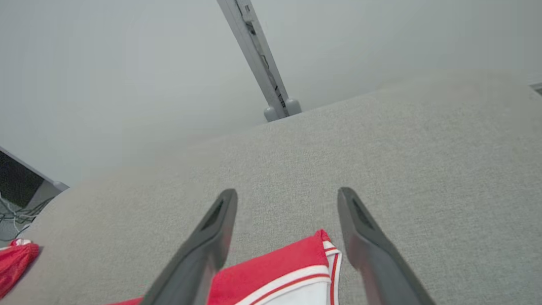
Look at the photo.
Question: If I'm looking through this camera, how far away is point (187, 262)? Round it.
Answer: I'd say 7 centimetres.

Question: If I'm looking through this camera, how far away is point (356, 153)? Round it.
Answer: I'd say 34 centimetres.

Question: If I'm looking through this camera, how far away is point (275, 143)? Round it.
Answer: I'd say 43 centimetres.

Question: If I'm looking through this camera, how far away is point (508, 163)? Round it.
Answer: I'd say 26 centimetres.

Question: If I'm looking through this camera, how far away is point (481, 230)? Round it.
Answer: I'd say 22 centimetres.

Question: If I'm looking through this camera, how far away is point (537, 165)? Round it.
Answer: I'd say 25 centimetres.

